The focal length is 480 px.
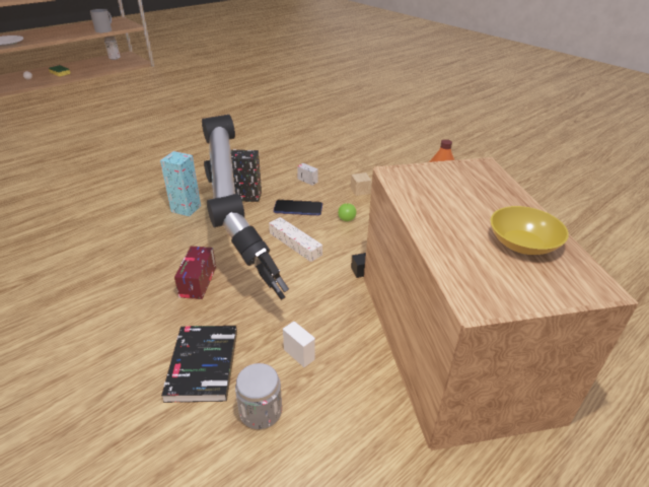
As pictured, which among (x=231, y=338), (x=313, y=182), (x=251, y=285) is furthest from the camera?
(x=313, y=182)

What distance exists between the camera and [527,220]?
91.7 cm

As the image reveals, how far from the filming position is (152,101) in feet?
7.641

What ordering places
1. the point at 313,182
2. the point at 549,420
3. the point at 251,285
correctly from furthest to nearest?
the point at 313,182
the point at 251,285
the point at 549,420

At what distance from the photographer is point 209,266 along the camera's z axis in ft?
4.226

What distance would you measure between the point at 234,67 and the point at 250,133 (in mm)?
907

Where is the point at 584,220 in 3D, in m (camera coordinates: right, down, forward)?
(0.845, -0.074, 1.562)

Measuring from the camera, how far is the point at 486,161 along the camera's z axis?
1.143m

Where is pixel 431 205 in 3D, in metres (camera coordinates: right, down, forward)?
(0.220, -0.078, 0.988)

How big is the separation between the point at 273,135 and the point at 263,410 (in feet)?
4.507

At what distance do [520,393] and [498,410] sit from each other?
0.055 meters

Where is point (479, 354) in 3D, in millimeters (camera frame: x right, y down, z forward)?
(247, 177, 767)

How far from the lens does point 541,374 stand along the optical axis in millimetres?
838

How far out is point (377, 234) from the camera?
1132 mm

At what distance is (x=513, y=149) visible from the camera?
1.966 m

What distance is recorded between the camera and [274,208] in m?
1.582

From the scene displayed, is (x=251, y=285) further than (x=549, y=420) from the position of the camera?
Yes

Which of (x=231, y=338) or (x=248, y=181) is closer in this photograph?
(x=231, y=338)

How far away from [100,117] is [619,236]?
211.8cm

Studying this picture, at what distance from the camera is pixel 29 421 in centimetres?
96.8

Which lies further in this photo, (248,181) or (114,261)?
(248,181)

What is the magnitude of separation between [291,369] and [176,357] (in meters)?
0.256

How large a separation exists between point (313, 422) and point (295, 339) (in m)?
0.177
